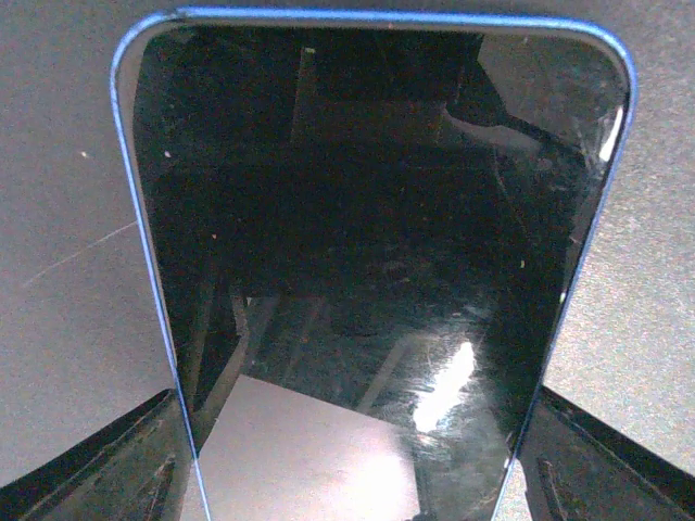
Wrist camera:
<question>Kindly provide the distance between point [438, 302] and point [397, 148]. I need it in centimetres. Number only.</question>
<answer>2.9</answer>
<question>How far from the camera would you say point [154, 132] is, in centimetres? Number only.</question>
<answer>6.6</answer>
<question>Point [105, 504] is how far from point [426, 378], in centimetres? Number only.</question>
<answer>5.9</answer>
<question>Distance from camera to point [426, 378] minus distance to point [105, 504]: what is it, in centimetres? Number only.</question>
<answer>2.3</answer>
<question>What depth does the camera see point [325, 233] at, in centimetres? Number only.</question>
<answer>7.3</answer>
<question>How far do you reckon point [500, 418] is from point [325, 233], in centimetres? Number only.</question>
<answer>5.6</answer>
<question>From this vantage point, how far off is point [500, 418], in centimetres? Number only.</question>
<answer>9.1</answer>
